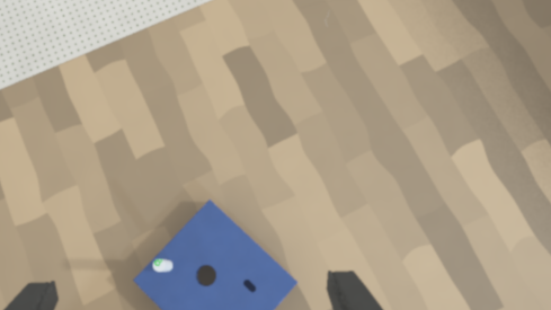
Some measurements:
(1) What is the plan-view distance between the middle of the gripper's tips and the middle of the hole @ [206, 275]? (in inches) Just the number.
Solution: 0.2
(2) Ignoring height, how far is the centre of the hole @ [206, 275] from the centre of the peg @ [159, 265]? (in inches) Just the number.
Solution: 0.9
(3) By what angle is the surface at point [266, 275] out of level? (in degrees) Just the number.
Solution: 0
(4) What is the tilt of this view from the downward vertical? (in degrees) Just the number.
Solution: 15
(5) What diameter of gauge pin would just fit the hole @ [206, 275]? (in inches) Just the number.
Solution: 0.5
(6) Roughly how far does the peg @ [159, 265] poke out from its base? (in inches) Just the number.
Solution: 1.2
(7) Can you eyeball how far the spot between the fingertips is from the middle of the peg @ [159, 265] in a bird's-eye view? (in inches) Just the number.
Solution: 1.1
